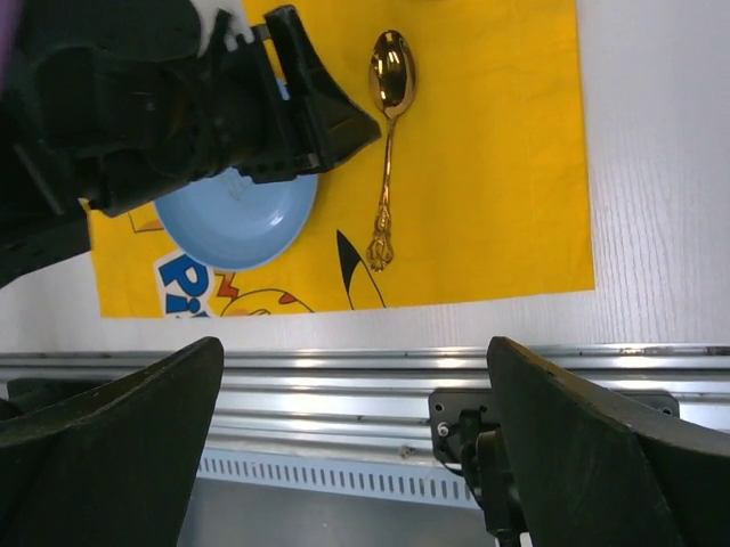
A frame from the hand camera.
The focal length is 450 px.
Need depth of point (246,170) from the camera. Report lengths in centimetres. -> 32.8 centimetres.
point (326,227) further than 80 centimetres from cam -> Nope.
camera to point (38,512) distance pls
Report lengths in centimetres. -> 6.4 centimetres.
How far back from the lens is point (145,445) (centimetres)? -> 9.5 centimetres.
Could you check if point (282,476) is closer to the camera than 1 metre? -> Yep.
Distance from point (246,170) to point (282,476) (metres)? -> 0.344 metres.
